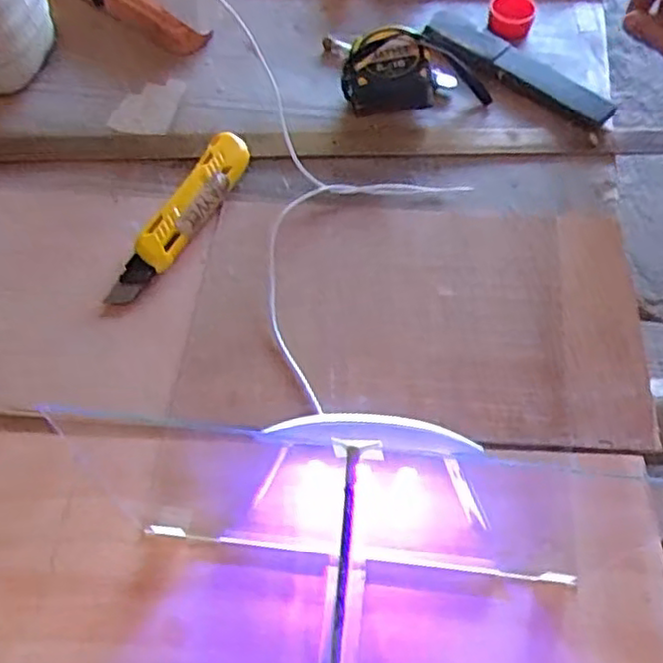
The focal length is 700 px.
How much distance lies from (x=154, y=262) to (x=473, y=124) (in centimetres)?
28.3

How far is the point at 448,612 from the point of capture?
392 millimetres

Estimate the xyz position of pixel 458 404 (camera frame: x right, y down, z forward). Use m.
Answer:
(0.083, 0.048, 0.458)

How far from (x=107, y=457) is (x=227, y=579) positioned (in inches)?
4.30

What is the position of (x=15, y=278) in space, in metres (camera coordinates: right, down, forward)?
(-0.228, -0.038, 0.503)

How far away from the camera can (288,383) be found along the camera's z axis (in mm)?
465

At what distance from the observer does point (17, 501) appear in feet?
1.383

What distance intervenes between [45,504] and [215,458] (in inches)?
4.09

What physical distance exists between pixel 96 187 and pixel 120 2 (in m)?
0.197

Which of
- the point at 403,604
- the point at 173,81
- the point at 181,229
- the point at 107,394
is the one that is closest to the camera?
the point at 403,604

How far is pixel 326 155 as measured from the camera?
1.843ft

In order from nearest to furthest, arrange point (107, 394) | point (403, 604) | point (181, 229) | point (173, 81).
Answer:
point (403, 604) → point (107, 394) → point (181, 229) → point (173, 81)

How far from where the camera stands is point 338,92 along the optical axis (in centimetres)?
59.3

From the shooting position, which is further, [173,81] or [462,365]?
[173,81]

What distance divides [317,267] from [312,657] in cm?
26.5

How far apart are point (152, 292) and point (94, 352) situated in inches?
2.30

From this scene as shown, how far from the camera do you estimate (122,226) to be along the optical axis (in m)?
0.529

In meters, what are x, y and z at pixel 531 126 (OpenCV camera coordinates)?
(0.164, -0.168, 0.573)

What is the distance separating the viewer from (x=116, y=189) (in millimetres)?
547

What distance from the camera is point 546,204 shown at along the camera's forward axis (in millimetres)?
539

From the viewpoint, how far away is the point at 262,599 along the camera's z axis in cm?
39.6
